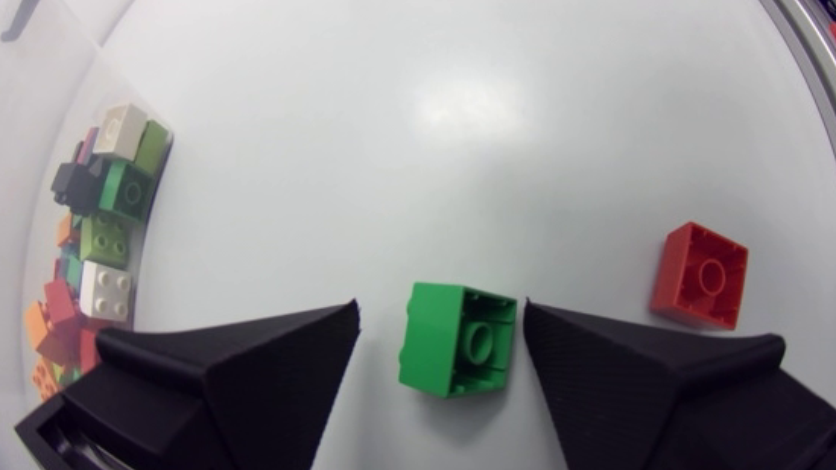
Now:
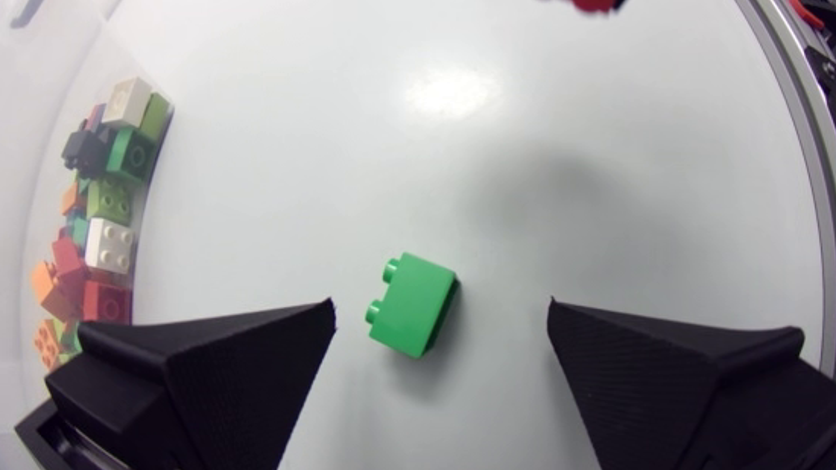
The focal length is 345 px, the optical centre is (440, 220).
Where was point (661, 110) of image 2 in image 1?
[708, 140]
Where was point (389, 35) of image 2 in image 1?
[407, 54]
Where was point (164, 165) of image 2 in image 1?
[163, 197]
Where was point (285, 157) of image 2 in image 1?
[292, 196]
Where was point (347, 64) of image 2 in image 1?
[360, 88]
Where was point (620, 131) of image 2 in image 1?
[668, 167]
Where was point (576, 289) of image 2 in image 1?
hidden
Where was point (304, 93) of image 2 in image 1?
[312, 121]
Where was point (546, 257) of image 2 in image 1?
hidden
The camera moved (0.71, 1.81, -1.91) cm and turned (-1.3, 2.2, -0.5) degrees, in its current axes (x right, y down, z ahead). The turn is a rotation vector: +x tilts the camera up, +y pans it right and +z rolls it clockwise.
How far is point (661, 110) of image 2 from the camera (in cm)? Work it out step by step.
In image 1: (708, 140)
Lens distortion: too large to triangulate
Estimated depth ≈ 15.1 cm
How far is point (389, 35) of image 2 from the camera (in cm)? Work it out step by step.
In image 1: (407, 54)
Lens distortion: too large to triangulate
Estimated depth ≈ 18.0 cm
